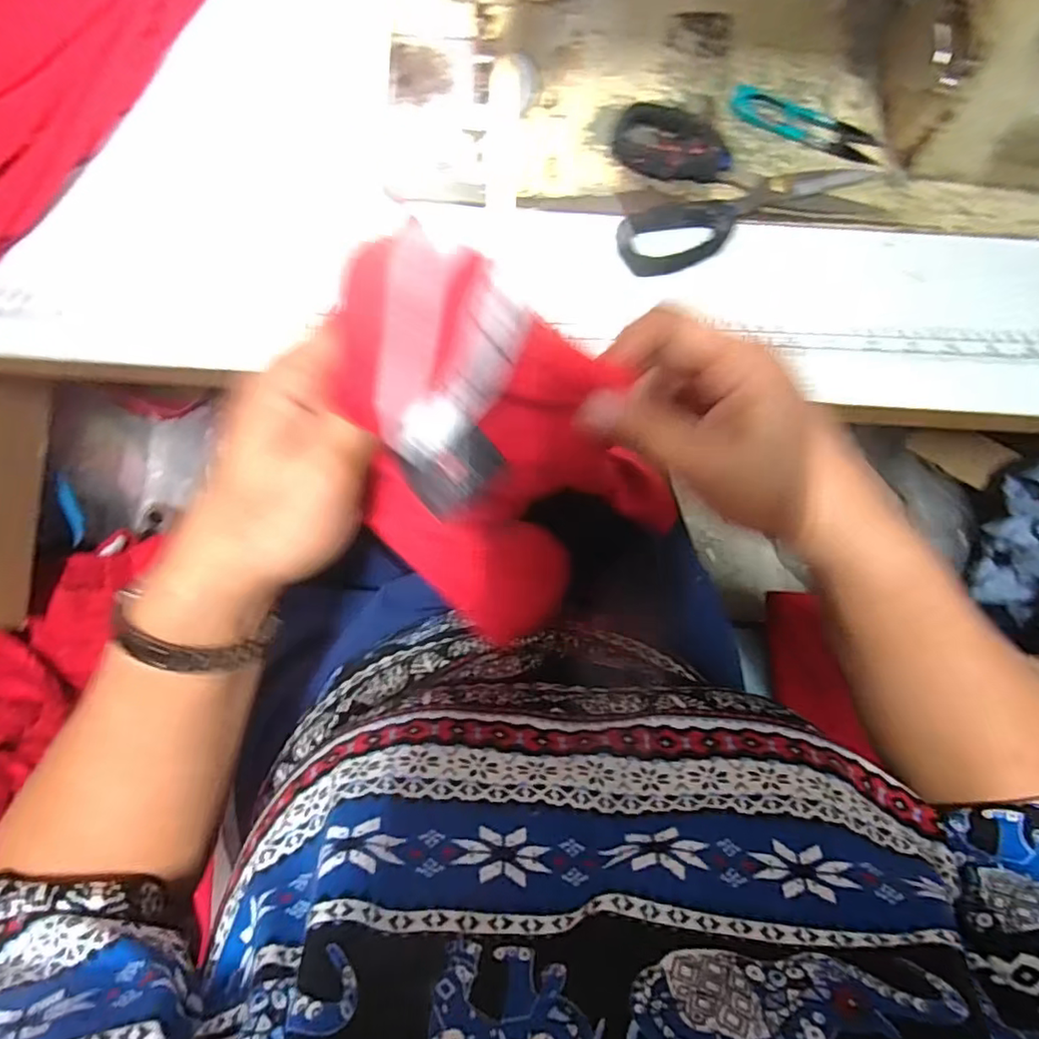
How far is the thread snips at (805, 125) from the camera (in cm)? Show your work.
Opposite edges: (729, 106), (880, 163)
Real span ≈ 10.6 cm
Apparent span = √((880 - 729)² + (163 - 106)²) = 161 px
Focal length ≈ 580 px
Distance from the camera = focal length · real span / apparent span = 580 · 10.6 / 161 = 38.2 cm
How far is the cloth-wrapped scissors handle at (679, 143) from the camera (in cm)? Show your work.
Opposite edges: (612, 132), (733, 157)
Real span ≈ 7.7 cm
Apparent span = √((733 - 612)² + (157 - 132)²) = 124 px
Distance from the camera = focal length · real span / apparent span = 580 · 7.7 / 124 = 36.0 cm
